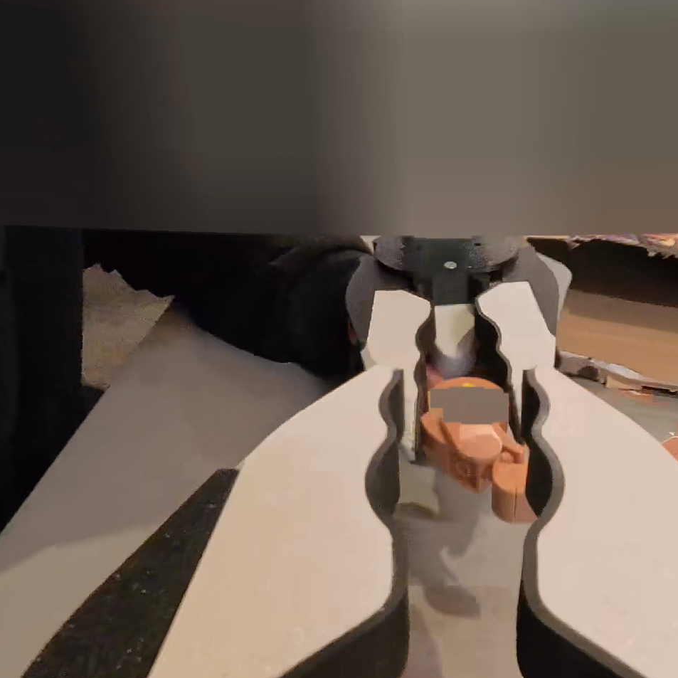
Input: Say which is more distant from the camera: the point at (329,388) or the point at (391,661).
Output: point at (329,388)
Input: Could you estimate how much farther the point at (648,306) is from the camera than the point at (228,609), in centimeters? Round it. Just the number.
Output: 43
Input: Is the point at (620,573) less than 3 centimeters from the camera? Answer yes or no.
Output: No
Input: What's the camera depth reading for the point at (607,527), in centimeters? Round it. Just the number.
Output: 7
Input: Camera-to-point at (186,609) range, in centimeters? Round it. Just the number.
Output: 7
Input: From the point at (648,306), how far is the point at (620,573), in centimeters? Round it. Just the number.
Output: 51
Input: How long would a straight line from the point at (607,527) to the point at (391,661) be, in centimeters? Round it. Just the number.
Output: 4
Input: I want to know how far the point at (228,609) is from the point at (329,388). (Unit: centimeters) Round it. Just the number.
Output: 32
